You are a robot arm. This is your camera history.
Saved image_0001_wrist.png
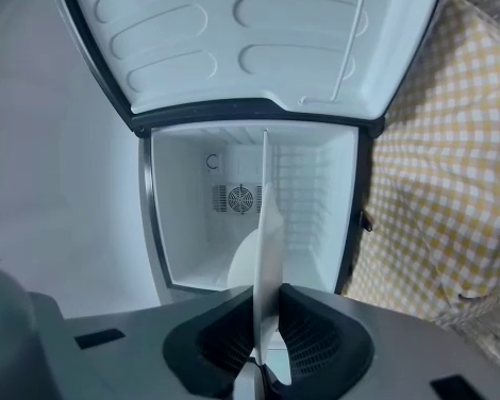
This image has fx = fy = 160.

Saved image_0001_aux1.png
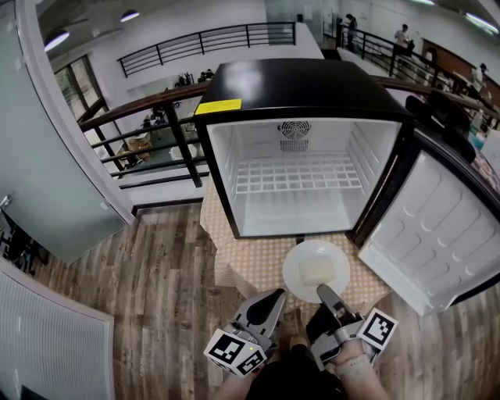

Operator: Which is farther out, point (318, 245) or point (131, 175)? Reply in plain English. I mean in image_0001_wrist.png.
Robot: Comparing point (318, 245) with point (131, 175), the object at greater depth is point (131, 175).
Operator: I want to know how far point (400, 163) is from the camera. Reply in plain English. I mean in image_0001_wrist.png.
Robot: Point (400, 163) sits 7.4 inches from the camera.
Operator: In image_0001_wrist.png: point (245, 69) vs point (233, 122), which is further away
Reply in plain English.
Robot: Of point (245, 69) and point (233, 122), the one farther from the camera is point (233, 122).
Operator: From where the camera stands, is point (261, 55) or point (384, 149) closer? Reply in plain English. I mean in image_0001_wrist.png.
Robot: Of point (261, 55) and point (384, 149), the lower depth value goes to point (261, 55).
